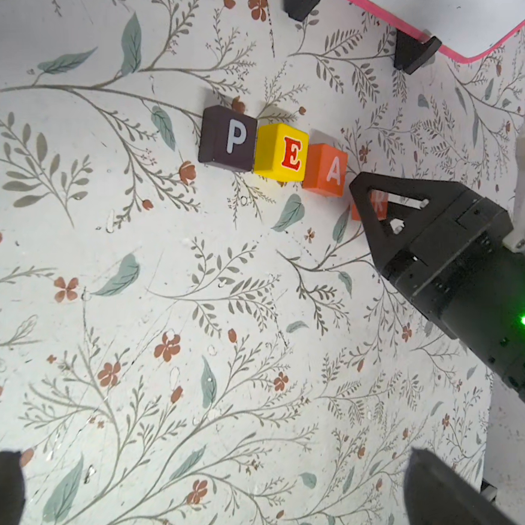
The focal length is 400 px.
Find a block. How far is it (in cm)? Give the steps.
Pixel: (229, 129)
Opposite edges: (201, 135), (255, 141)
Apparent size = √((255 − 201)² + (141 − 135)²) = 54 px
Physical size ≈ 3.2 cm
Distance = focal length × physical size / apparent size = 400 × 3.2 / 54 = 23.7 cm
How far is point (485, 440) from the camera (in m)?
0.61
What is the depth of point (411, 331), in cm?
42.6
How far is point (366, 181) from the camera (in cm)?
29.5
